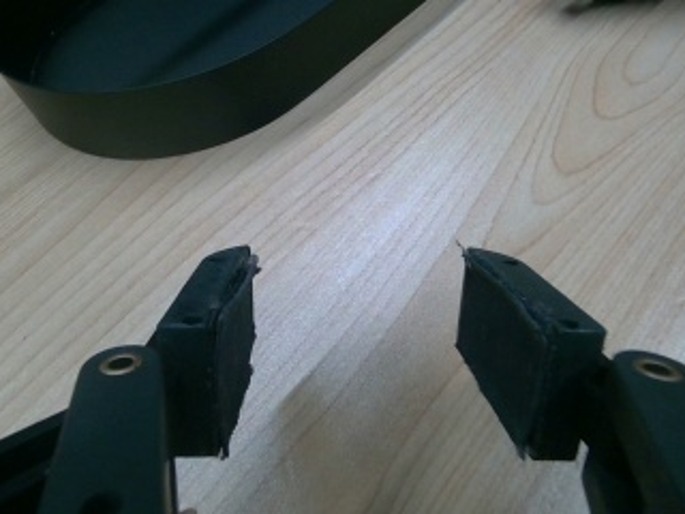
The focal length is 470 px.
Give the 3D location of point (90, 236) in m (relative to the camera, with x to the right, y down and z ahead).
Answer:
(-0.087, -0.007, 0.156)

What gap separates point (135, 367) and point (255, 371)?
0.065m

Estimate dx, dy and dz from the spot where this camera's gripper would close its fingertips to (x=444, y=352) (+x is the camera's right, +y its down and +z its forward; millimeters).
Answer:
(24, 17, 10)

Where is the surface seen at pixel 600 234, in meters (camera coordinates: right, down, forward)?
(0.074, -0.006, 0.138)

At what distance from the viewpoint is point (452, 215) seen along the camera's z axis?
14.7 cm

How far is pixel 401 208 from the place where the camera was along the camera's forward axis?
0.491 ft

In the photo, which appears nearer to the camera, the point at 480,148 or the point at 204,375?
the point at 204,375

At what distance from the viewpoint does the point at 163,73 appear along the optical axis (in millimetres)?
198

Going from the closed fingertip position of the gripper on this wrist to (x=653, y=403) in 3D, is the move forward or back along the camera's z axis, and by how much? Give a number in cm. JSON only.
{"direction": "back", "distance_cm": 5.4}

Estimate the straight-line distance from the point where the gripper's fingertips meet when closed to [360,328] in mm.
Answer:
20

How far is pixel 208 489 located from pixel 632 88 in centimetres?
18.6

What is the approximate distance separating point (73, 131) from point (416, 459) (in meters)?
0.163

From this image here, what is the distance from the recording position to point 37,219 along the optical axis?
0.532ft

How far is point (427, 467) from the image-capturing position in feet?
0.360

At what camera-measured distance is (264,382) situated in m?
0.124

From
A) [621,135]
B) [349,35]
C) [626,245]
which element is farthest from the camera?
[349,35]

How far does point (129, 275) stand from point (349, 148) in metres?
0.086

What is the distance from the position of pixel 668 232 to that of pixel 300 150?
0.116 m

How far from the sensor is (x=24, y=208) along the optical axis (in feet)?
0.544

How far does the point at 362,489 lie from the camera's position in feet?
0.355

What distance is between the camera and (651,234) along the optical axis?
0.137 meters

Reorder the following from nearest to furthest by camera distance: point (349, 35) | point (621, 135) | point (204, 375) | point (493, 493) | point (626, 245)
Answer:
point (204, 375)
point (493, 493)
point (626, 245)
point (621, 135)
point (349, 35)

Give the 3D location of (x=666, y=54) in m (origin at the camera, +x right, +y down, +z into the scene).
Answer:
(0.117, -0.074, 0.176)

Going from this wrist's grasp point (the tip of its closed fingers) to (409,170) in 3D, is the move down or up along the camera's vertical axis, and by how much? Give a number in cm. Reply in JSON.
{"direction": "up", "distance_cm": 3.7}

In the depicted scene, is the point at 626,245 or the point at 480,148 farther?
the point at 480,148

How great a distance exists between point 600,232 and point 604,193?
1.5 centimetres

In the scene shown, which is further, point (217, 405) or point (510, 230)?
point (510, 230)
